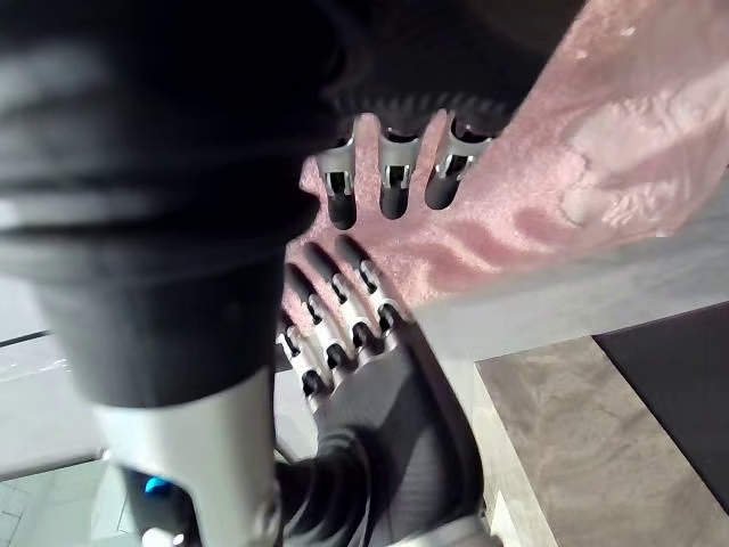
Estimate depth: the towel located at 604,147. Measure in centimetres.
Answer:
24.8 centimeters
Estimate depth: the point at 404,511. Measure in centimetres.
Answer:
16.5 centimeters
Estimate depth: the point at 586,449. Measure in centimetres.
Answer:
37.3 centimeters
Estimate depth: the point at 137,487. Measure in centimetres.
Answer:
7.5 centimeters
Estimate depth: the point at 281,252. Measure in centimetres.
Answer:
6.0 centimeters
